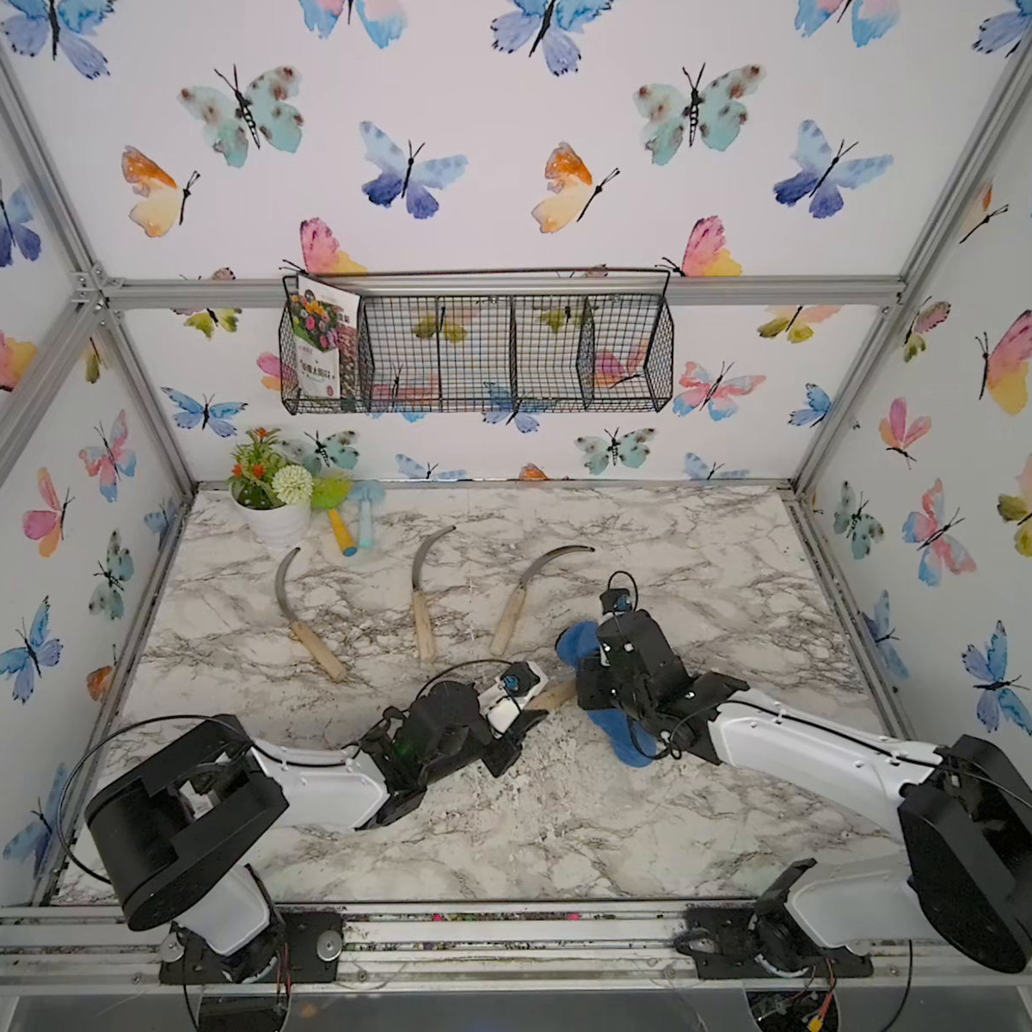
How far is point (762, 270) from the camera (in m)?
0.95
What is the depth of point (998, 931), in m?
0.43
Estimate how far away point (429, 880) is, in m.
0.81
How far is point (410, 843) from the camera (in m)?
0.83
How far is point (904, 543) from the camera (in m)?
0.99
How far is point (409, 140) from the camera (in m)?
0.83
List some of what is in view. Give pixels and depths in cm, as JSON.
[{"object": "potted artificial plant", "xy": [271, 491], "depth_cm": 102.5}, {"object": "black wire basket", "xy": [605, 336], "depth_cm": 98.6}, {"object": "green yellow toy brush", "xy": [330, 494], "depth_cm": 119.7}, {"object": "colourful booklet in basket", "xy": [323, 318], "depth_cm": 89.1}]
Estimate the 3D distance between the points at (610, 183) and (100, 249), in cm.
71.7
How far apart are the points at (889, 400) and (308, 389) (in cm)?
90.5
